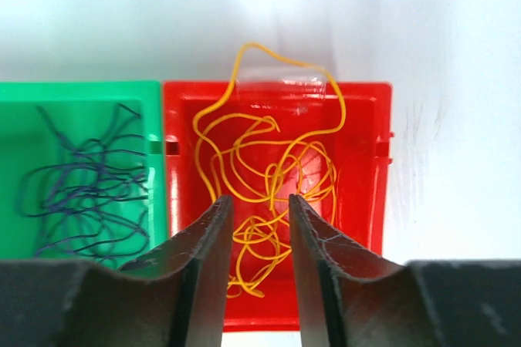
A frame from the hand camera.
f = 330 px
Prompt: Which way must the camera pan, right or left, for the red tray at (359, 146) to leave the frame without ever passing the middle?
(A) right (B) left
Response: B

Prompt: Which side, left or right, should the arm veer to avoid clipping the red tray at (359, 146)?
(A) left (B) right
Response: A

